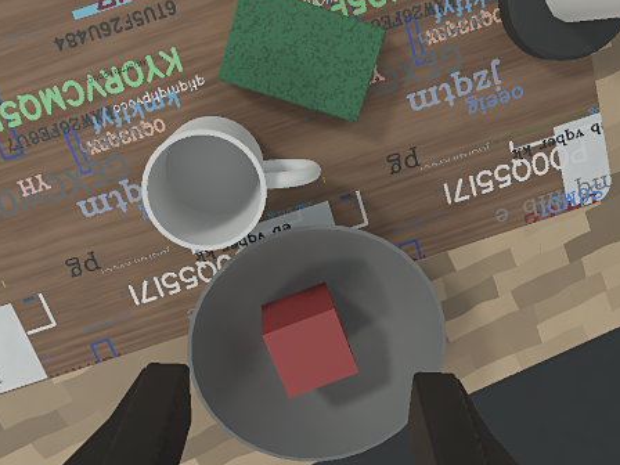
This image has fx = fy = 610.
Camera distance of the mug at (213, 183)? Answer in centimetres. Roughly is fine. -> 44
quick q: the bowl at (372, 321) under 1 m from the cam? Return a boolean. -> true
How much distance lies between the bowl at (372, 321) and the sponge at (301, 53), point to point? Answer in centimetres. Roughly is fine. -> 21
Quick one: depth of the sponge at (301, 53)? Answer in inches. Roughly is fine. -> 16
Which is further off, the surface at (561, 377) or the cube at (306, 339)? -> surface at (561, 377)
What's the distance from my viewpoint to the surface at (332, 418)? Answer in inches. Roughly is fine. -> 19
